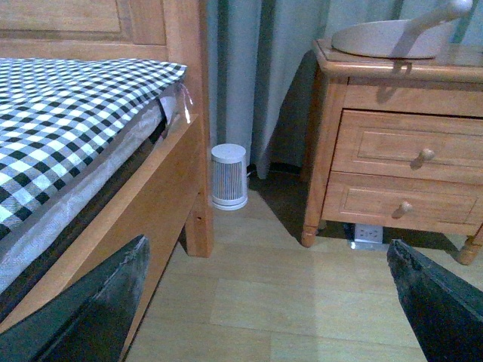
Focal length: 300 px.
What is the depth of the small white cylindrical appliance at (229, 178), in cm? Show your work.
True size ≈ 21.6 cm
Edge pixels: (229, 143), (229, 210)
Apparent size = 210 - 143 = 67 px
Depth = focal length * true size / apparent size = 300 * 21.6 / 67 = 96.7 cm
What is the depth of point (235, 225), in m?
0.93
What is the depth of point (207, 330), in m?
0.65
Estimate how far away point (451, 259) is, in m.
0.81
